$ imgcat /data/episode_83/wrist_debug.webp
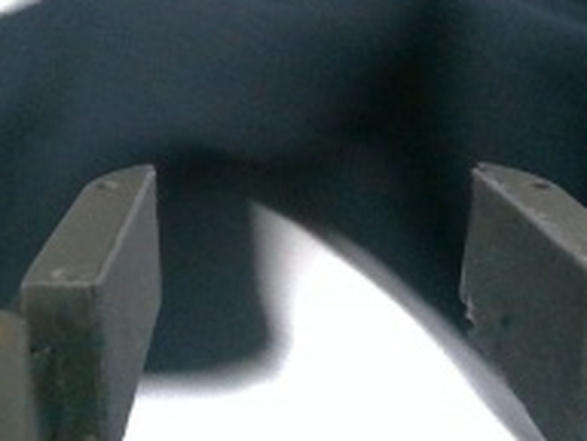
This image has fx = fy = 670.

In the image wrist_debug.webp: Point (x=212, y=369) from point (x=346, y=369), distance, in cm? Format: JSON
{"estimate_cm": 3.8}
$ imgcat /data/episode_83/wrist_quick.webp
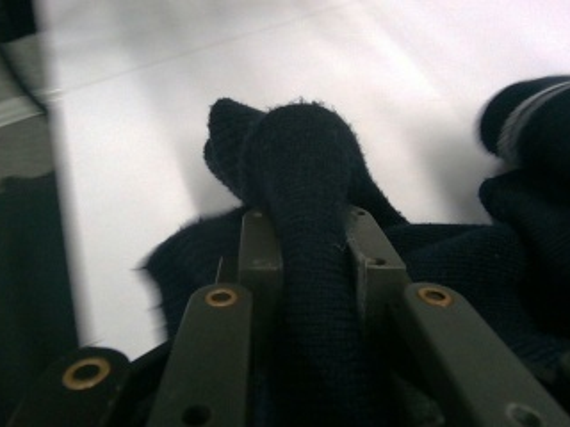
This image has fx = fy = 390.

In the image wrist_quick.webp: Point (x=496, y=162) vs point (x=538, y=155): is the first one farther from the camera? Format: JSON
{"estimate": true}
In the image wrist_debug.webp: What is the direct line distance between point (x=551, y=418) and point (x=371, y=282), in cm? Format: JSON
{"estimate_cm": 11.7}
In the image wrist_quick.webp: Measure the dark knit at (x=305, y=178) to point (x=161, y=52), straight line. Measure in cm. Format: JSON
{"estimate_cm": 18.0}
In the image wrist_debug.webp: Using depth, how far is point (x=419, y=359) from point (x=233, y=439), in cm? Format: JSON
{"estimate_cm": 5.5}
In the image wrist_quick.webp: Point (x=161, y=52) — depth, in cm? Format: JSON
{"estimate_cm": 23.1}
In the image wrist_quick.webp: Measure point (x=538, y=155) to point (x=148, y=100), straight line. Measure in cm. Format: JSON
{"estimate_cm": 18.7}
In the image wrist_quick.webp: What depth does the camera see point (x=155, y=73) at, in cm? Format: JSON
{"estimate_cm": 22.4}
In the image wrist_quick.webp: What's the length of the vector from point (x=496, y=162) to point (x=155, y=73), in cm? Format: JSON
{"estimate_cm": 18.9}
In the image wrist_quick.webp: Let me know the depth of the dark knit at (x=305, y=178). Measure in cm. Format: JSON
{"estimate_cm": 9.7}
